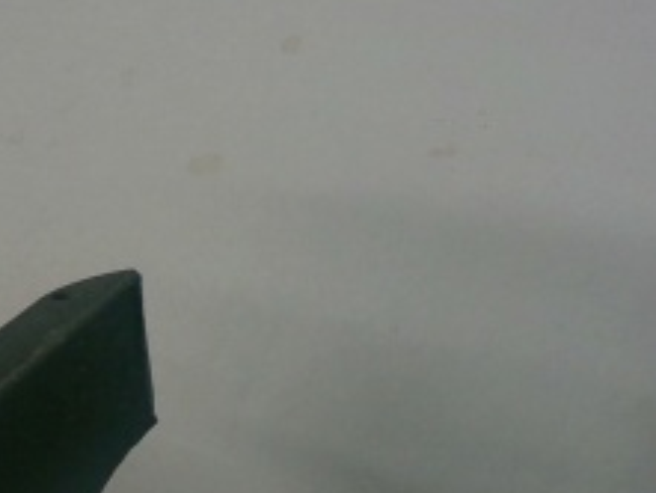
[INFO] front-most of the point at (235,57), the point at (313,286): point at (313,286)
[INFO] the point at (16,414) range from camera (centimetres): 6.4
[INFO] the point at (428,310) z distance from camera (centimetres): 12.7
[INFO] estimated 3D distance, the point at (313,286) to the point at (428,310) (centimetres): 2.5
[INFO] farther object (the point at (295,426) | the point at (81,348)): point at (295,426)
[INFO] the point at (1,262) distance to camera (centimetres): 16.3
